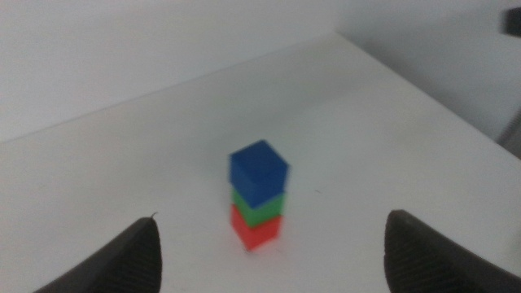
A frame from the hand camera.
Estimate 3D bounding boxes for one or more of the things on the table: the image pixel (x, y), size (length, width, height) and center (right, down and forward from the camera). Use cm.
red cube: [251, 238], [6.4, 3.4, 4.9], [-0.9, 11.1, 48.1] cm

